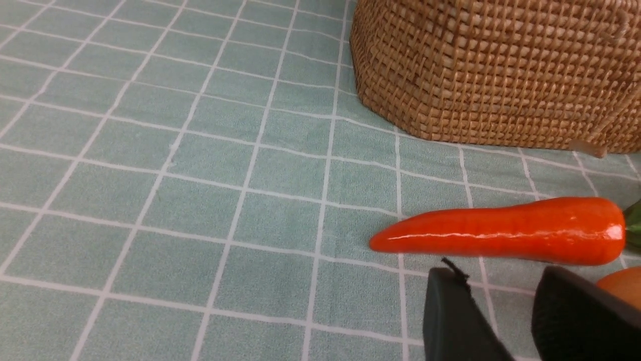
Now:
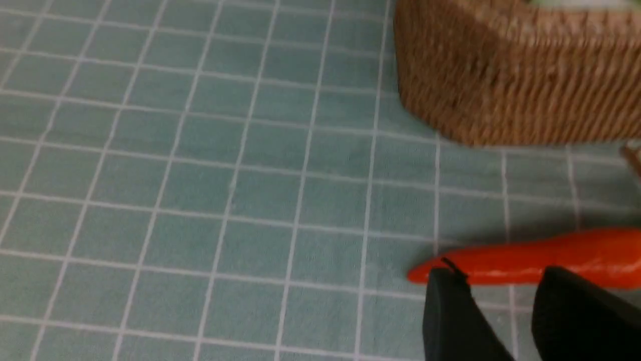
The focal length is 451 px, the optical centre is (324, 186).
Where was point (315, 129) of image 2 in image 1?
[272, 109]
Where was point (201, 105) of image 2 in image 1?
[150, 77]
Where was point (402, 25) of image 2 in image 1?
[362, 29]
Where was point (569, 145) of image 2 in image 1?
[521, 148]
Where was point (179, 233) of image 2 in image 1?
[100, 184]
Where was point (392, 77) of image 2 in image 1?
[350, 81]
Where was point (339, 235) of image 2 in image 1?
[293, 201]
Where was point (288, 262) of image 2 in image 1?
[231, 222]
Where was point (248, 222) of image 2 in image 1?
[187, 181]
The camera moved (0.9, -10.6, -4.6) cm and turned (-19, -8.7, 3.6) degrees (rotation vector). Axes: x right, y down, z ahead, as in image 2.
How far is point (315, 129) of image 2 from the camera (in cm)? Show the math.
In image 1: (272, 109)
Lens distortion: small
With the camera's turn undone = (272, 109) rotated by (19, 8.7, -3.6) degrees = (329, -58)
Parallax in y = -58 - 129 = -187 px
Pixels from centre = -58 - 186 = -244 px
Depth = (focal length * move down - pixels from centre * move ahead) / parallax = (451 * (-10.6) - (-244) * (-4.6)) / (-187) = (-4780.6 - 1122.4) / (-187) = -5903 / (-187) = 31.6 cm
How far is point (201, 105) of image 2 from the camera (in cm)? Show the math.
In image 1: (150, 77)
Lens distortion: small
With the camera's turn undone = (150, 77) rotated by (19, 8.7, -3.6) degrees = (195, -81)
Parallax in y = -81 - 105 = -186 px
Pixels from centre = -81 - 186 = -267 px
Depth = (focal length * move down - pixels from centre * move ahead) / parallax = (451 * (-10.6) - (-267) * (-4.6)) / (-186) = (-4780.6 - 1228.2) / (-186) = -6008.8 / (-186) = 32.3 cm
